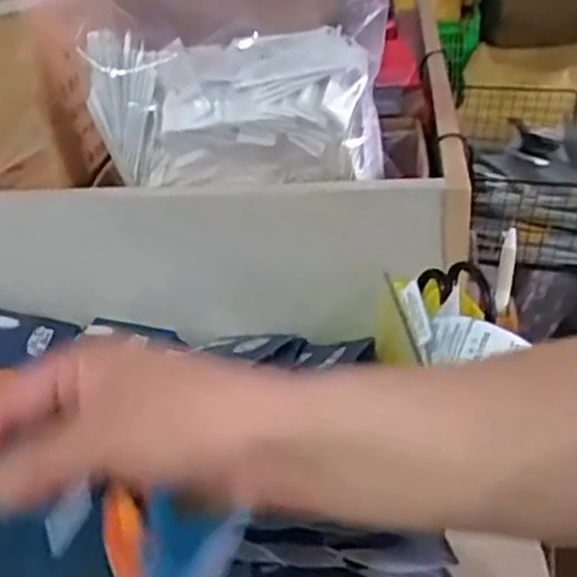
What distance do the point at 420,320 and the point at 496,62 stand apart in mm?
2200

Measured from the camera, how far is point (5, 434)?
309 mm

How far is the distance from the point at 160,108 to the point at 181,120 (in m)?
0.020

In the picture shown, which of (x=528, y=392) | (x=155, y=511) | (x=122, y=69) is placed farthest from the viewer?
(x=122, y=69)

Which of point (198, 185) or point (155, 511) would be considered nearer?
point (155, 511)

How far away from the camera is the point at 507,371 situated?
34.1 cm

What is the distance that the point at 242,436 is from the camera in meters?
0.300

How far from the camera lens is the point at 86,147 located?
72.0cm

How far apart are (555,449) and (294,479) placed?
0.331 feet

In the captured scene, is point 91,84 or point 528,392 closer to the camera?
point 528,392

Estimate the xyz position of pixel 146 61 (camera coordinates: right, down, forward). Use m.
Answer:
(-0.114, -0.182, 0.619)

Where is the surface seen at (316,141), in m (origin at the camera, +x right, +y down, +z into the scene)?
(0.021, -0.113, 0.608)

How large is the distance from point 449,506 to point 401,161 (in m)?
0.471

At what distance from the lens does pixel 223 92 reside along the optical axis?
601mm

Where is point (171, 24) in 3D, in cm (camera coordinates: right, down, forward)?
(-9.7, -21.9, 64.3)

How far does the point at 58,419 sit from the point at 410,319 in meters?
0.305

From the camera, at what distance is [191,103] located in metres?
0.609

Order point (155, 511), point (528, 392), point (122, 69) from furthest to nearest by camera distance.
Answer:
point (122, 69), point (528, 392), point (155, 511)

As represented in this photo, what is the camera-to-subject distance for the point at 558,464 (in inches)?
12.68

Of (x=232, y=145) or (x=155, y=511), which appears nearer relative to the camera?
(x=155, y=511)

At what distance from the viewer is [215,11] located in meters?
0.624

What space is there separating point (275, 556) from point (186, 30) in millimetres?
423

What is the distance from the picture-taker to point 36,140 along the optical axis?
2.146 feet
